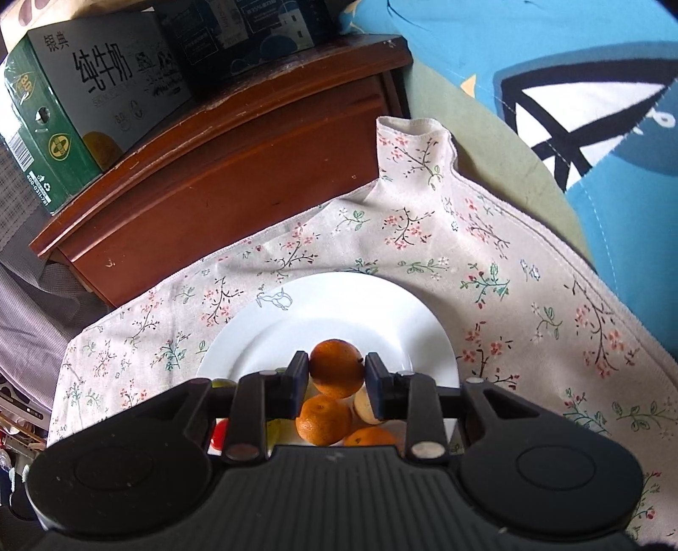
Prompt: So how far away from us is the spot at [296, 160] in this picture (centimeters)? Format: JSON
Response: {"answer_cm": 30.1}

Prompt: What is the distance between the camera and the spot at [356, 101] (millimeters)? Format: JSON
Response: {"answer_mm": 266}

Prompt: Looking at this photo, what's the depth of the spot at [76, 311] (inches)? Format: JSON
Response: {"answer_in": 19.1}

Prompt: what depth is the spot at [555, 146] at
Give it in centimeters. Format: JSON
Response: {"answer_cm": 10.8}

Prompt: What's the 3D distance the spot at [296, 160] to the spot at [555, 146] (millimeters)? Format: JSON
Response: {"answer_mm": 246}

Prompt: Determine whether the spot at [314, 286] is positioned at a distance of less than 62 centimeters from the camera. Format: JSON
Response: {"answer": true}

